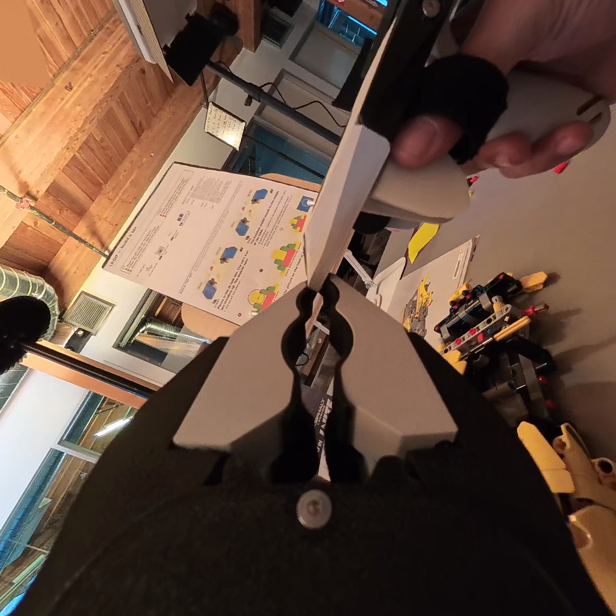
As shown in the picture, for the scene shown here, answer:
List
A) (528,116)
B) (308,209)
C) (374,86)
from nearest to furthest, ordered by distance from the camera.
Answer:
1. (374,86)
2. (528,116)
3. (308,209)

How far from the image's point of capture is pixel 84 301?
359.3 cm

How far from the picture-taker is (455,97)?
3.77 inches

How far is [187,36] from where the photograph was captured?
684mm

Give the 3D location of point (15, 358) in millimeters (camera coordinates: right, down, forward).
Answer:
(-1380, 238, 1475)

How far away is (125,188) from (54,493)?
12.612 feet

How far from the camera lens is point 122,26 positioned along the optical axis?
2832 millimetres

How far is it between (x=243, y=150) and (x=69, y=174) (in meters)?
2.152

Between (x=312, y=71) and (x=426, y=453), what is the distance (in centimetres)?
605.2

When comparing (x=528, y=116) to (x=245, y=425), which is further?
(x=528, y=116)

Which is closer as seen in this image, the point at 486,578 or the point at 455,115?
the point at 486,578

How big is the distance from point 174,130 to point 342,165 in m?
4.933

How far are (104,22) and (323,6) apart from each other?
3848mm

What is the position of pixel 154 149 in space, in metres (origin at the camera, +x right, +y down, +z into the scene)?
(-2.007, -2.114, 3.980)

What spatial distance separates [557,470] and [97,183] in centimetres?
469.2

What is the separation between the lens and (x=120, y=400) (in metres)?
2.326

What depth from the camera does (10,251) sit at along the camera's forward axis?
118.76 inches

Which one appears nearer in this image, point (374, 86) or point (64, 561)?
point (64, 561)

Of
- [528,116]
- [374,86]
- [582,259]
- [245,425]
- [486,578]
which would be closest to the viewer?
[486,578]

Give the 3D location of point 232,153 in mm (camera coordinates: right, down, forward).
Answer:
(-1062, -2246, 4279)

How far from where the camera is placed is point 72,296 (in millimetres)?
3567

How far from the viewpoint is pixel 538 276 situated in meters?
0.215

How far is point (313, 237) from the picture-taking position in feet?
0.414
